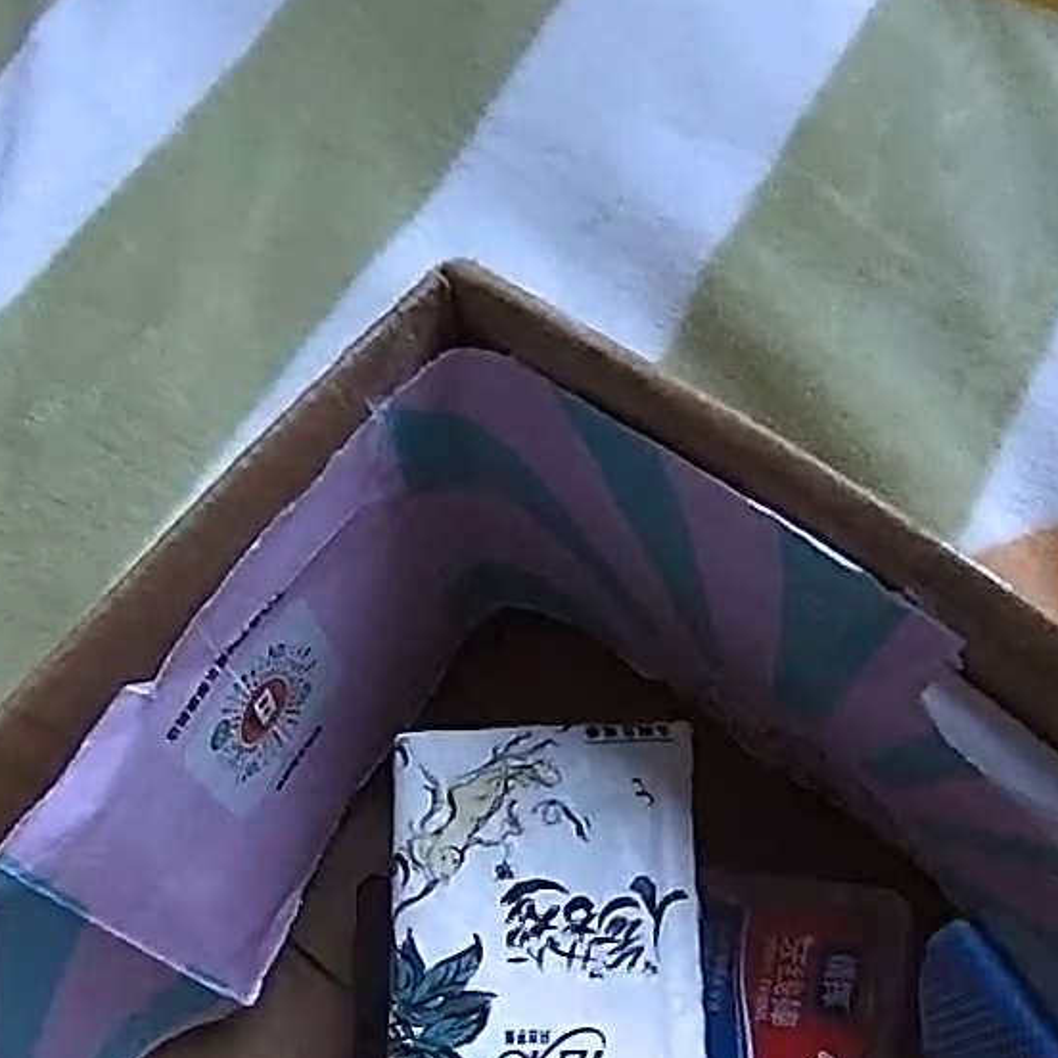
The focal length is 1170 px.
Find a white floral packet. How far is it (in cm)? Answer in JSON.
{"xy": [551, 993], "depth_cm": 15.6}
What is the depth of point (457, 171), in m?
0.248
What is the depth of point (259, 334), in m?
0.244
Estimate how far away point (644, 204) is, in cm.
23.6
